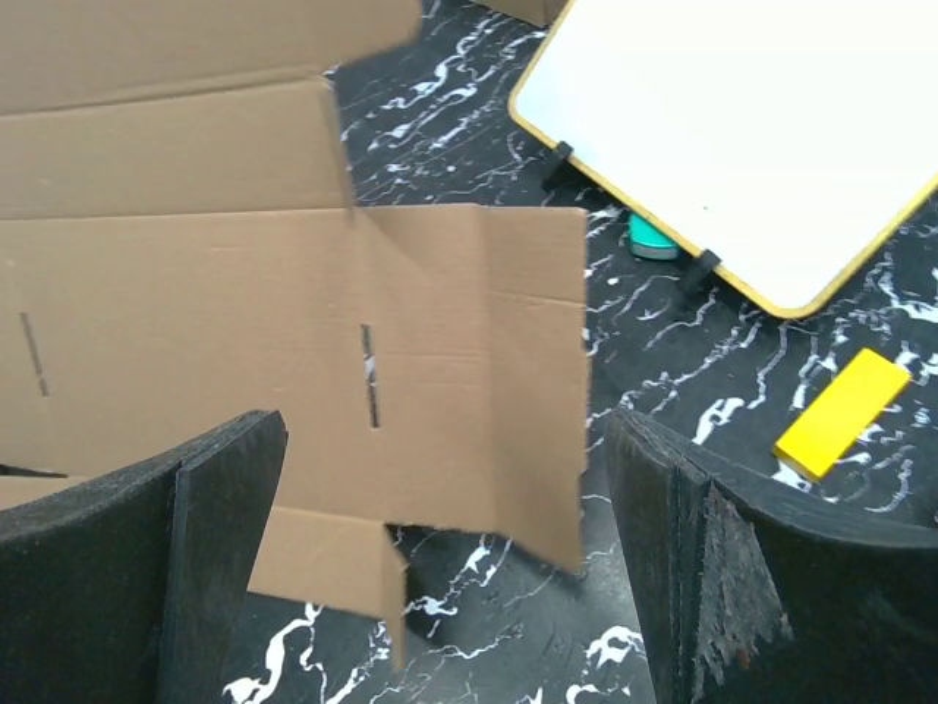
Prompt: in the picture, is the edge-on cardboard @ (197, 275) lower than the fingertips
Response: no

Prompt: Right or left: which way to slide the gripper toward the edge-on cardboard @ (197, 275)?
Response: left

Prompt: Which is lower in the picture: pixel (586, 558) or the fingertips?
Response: pixel (586, 558)

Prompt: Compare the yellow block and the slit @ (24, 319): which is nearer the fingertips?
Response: yellow block

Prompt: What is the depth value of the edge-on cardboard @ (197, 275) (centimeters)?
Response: 32.8

